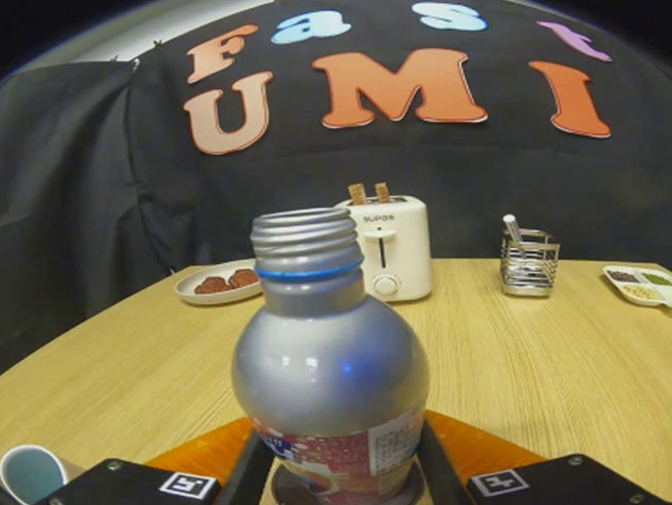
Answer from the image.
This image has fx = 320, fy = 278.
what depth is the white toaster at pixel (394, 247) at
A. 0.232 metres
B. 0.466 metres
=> B. 0.466 metres
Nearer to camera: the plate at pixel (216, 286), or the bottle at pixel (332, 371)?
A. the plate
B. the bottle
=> B. the bottle
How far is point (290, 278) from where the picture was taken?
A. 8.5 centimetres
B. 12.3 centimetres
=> A. 8.5 centimetres
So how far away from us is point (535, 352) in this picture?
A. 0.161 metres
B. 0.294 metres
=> B. 0.294 metres
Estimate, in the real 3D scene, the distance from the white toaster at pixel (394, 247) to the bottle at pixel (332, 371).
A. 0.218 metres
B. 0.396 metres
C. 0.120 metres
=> B. 0.396 metres
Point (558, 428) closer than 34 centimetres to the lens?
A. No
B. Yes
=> B. Yes
